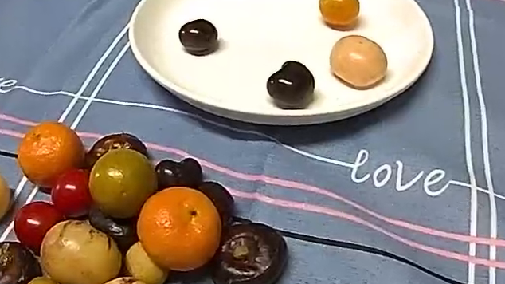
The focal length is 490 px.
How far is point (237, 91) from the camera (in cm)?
37.3
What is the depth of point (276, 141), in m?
0.34
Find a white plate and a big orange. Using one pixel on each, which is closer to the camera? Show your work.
White plate: pixel (260, 1), depth ≈ 46.3 cm
Big orange: pixel (180, 224), depth ≈ 24.7 cm
Compare the depths: 24.7 < 46.3
Answer: big orange
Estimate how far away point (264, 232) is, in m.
0.27
